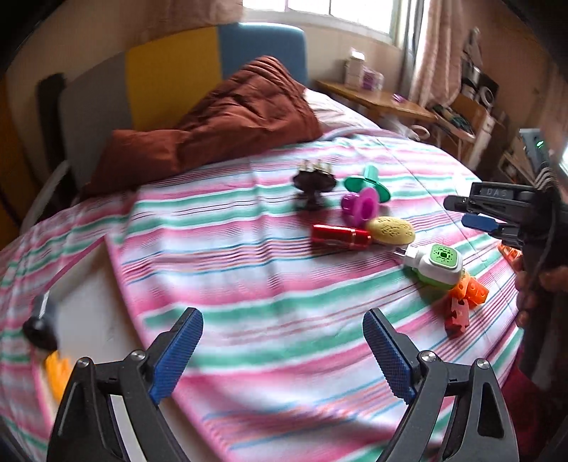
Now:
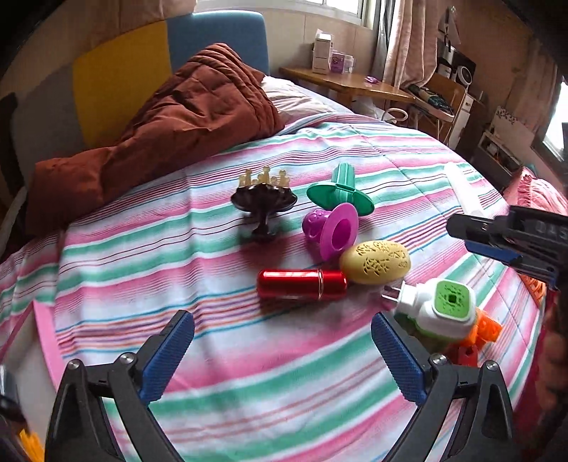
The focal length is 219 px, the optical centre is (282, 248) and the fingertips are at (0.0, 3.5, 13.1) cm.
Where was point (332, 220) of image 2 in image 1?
[361, 198]
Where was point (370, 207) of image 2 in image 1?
[388, 196]
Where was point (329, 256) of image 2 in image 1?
[358, 223]
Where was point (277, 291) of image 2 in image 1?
[324, 238]
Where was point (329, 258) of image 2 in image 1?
[358, 224]
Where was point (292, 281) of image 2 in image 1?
[335, 232]
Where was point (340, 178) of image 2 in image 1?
[367, 174]
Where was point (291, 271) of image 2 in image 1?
[334, 226]
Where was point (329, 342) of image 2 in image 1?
[358, 276]
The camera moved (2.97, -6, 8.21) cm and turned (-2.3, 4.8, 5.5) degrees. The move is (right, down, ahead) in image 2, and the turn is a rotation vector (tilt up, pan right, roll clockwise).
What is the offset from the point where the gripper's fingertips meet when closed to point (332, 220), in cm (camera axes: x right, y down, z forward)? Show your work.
In image 1: (361, 198)
Lens distortion: too large to triangulate
Depth: about 17.8 cm
Right of the camera = (x - centre x) * depth / focal length = (332 - 282) * 17.8 / 219 = 4.1 cm
Down from the camera = (y - centre y) * depth / focal length = (220 - 248) * 17.8 / 219 = -2.3 cm
From the fingertips = (right, down, depth) - fingertips = (4.1, -2.3, 17.8) - (0.0, 3.5, 13.1) = (4.1, -5.8, 4.7) cm
Would the fingertips close on that exact spot? no
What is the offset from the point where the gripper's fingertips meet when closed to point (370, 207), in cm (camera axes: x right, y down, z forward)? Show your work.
In image 1: (388, 196)
Lens distortion: too large to triangulate
Depth: about 22.8 cm
Right of the camera: about 9.9 cm
Down from the camera: about -4.6 cm
From the fingertips = (right, down, depth) - fingertips = (9.9, -4.6, 22.8) - (0.0, 3.5, 13.1) = (9.9, -8.1, 9.7) cm
Would the fingertips close on that exact spot? no
